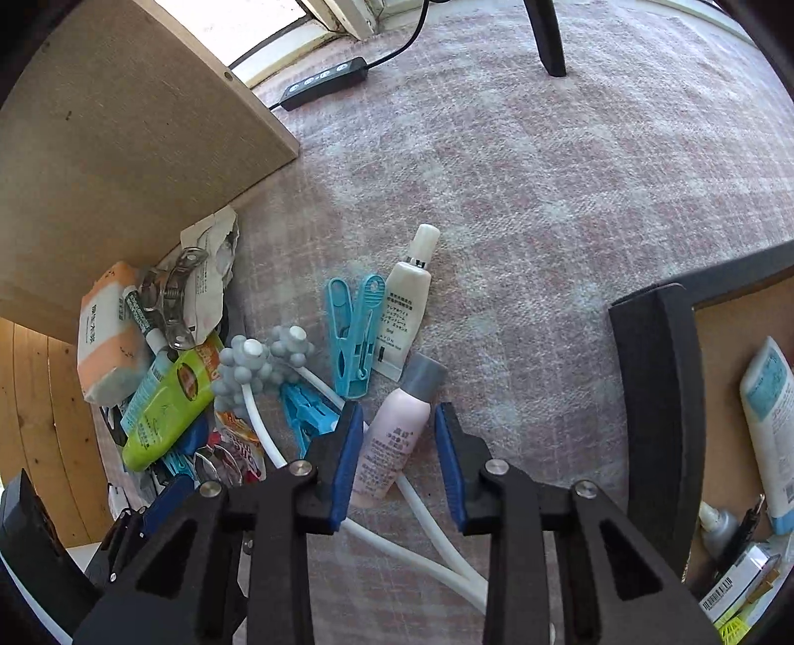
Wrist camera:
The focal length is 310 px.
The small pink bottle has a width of 0.7 inches.
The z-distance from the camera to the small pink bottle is 4.5 inches.
